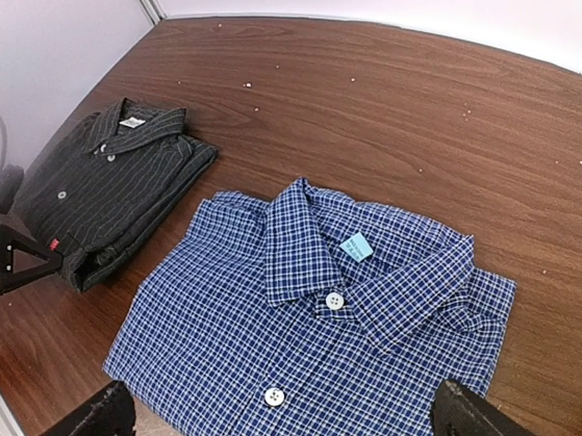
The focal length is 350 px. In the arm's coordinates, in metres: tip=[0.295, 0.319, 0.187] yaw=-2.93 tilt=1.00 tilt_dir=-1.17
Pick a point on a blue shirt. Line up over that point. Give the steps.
Blue shirt: at (281, 378)
Going straight down, the gripper lands at: (343, 410)
Gap right in the picture ≈ -0.040 m
Gap up in the picture ≈ 0.024 m
Picture right, in the arm's axes = (cos(yaw), sin(yaw)) = (cos(-2.93), sin(-2.93)) = (-0.978, -0.210)
Picture up, in the arm's axes = (-sin(yaw), cos(yaw)) = (0.210, -0.978)
Move = gap right × picture right + gap up × picture up = -0.040 × (-0.978, -0.210) + 0.024 × (0.210, -0.978) = (0.044, -0.015) m
Goal = tip + move = (0.295, 0.319) + (0.044, -0.015) = (0.339, 0.304) m
Length of the move = √(0.044² + (-0.015)²) = 0.046 m
Lined up before the move (within 0.02 m)? 0.046 ≥ 0.02, so no
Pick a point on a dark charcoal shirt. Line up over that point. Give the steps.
Dark charcoal shirt: at (108, 184)
Going straight down, the gripper lands at: (343, 410)
Gap right in the picture ≈ -0.249 m
Gap up in the picture ≈ 0.236 m
Picture right, in the arm's axes = (cos(yaw), sin(yaw)) = (cos(-2.93), sin(-2.93)) = (-0.978, -0.210)
Picture up, in the arm's axes = (-sin(yaw), cos(yaw)) = (0.210, -0.978)
Move = gap right × picture right + gap up × picture up = -0.249 × (-0.978, -0.210) + 0.236 × (0.210, -0.978) = (0.293, -0.179) m
Goal = tip + move = (0.295, 0.319) + (0.293, -0.179) = (0.588, 0.140) m
Length of the move = √(0.293² + (-0.179)²) = 0.343 m
Lined up before the move (within 0.02 m)? 0.343 ≥ 0.02, so no
